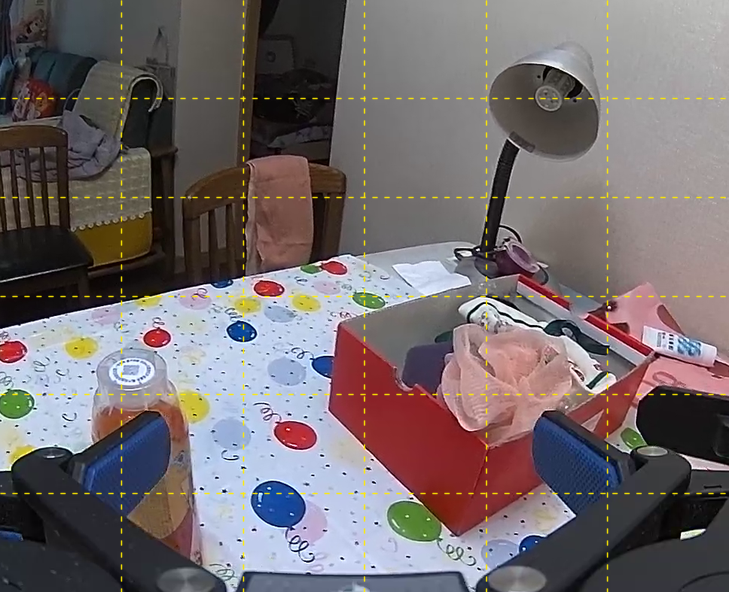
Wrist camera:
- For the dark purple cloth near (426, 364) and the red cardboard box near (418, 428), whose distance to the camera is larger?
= dark purple cloth
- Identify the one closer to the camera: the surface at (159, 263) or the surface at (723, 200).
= surface at (723, 200)
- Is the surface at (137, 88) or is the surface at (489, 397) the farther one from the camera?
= surface at (137, 88)
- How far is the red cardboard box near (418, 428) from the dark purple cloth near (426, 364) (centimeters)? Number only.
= 10.1
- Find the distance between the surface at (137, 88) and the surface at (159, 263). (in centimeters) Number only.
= 72.5
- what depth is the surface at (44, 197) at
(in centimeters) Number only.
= 166.8
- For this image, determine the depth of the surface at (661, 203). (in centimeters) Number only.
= 82.4
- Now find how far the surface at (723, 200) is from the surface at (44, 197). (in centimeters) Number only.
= 189.1
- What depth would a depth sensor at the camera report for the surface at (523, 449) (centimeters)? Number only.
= 43.3
